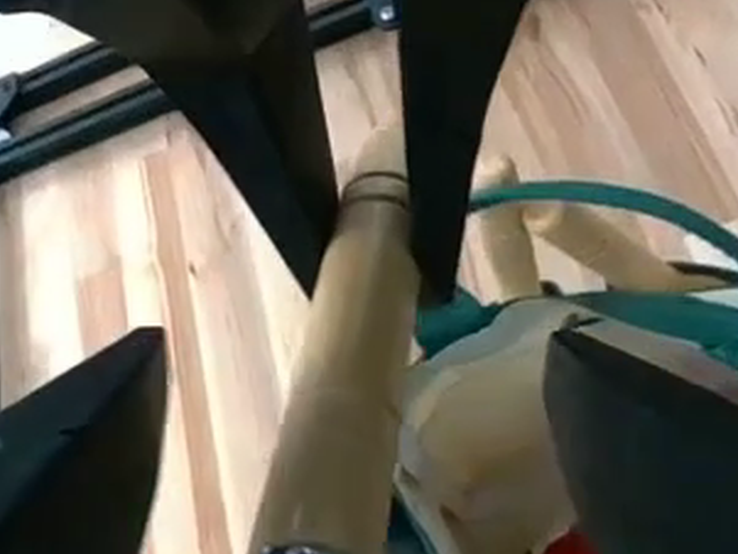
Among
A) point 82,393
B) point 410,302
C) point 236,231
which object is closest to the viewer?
point 82,393

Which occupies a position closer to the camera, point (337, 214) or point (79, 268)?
point (337, 214)

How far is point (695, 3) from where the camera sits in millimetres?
462

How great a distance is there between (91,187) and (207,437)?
7.96 inches

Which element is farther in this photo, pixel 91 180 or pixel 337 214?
pixel 91 180

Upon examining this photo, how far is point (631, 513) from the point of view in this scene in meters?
0.09

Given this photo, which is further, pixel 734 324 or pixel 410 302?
pixel 734 324

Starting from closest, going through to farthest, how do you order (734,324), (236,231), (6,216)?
(734,324) → (236,231) → (6,216)

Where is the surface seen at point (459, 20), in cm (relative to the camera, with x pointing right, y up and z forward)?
(1.2, 3.4, 10.5)

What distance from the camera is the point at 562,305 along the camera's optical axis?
272 millimetres

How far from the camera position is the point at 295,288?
18.23 inches

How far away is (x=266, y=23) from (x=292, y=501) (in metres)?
0.07

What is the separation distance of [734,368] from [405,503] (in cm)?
11.0

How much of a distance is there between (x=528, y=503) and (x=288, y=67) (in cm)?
24.1

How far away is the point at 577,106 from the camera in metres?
0.46

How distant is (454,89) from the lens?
11.3 cm

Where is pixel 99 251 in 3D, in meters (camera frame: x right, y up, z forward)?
(-0.179, 0.017, 0.509)

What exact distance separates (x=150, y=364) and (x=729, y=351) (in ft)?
0.69

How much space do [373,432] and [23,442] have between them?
0.164 ft

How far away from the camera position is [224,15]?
109 mm

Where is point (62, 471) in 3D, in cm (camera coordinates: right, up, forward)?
(-2.7, -1.7, 6.8)

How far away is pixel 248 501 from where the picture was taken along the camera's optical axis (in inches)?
16.70

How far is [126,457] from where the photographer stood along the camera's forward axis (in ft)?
0.28
